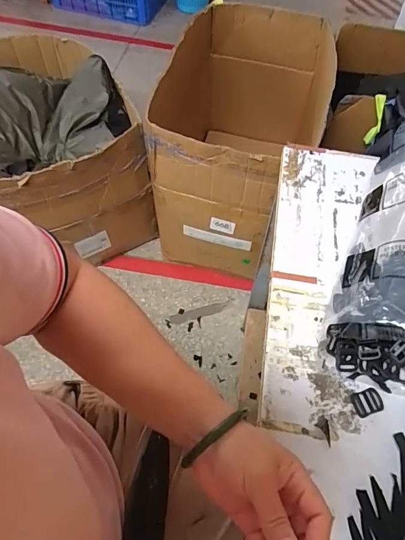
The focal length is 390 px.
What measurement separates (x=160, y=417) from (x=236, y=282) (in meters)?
0.960

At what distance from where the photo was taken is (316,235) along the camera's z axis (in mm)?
560

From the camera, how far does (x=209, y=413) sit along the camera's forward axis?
1.132 feet

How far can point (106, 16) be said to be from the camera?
2066mm

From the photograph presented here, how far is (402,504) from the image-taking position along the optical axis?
39.5 centimetres

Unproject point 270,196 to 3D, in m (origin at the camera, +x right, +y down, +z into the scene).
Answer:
(0.172, -0.188, 0.955)

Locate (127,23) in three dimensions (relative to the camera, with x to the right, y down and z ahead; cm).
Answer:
(-40.9, -136.3, 205.9)

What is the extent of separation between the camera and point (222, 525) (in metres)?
0.453

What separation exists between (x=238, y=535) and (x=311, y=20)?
1339 millimetres

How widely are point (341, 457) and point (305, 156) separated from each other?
1.477 feet

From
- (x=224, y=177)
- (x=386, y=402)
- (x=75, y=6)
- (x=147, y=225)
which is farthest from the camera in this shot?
(x=75, y=6)

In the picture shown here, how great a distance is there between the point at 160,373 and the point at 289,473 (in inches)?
5.32

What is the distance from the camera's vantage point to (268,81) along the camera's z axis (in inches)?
55.17

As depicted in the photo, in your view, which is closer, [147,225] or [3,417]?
[3,417]

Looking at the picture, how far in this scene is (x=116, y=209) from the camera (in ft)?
3.780

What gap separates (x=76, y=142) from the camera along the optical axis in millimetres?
1031

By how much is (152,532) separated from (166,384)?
20.4 centimetres

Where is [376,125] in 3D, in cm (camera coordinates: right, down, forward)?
(46.4, -38.6, 97.0)

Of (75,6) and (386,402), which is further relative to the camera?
(75,6)

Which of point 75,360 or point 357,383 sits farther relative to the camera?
point 357,383

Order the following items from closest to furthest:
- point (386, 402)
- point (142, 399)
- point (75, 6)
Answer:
point (142, 399) < point (386, 402) < point (75, 6)

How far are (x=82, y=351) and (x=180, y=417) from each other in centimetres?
10.8

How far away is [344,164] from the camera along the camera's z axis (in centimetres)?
63.2
